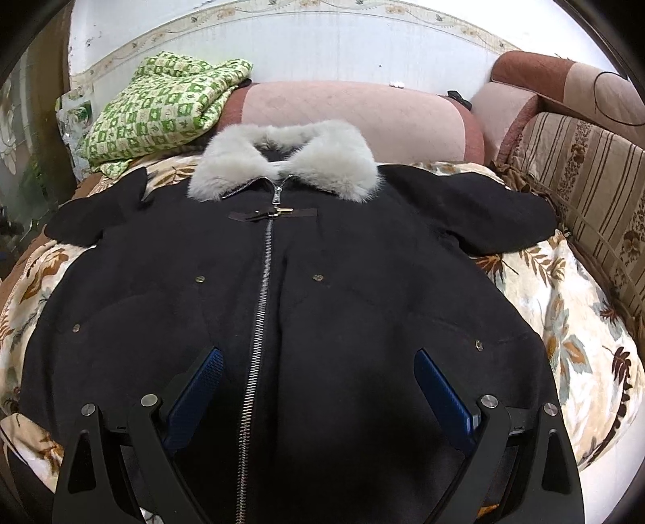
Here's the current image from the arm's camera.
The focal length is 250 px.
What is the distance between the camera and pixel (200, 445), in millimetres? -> approx. 112 mm
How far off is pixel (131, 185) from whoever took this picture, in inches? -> approx. 13.1 in
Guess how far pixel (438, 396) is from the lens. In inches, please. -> approx. 3.3 in
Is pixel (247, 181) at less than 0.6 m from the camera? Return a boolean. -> true
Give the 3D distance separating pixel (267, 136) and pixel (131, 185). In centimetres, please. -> approx. 30.0 cm
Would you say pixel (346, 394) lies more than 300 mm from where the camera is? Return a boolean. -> false
